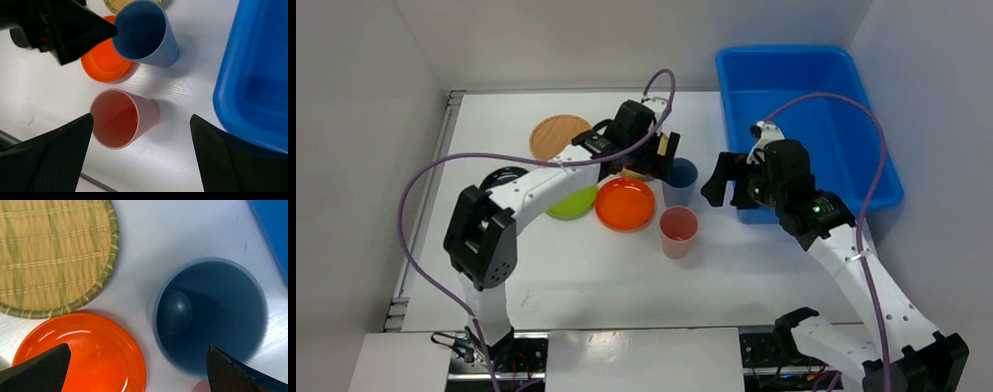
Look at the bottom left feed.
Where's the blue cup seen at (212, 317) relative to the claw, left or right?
My answer: right.
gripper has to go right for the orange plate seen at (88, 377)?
No
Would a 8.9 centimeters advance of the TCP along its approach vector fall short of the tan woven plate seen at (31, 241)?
Yes
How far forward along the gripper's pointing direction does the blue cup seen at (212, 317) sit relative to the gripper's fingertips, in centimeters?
Around 7.9 centimeters forward.
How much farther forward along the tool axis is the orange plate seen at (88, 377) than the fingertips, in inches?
About 1.7 inches.
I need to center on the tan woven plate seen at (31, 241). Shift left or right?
Pretty sure it's left.
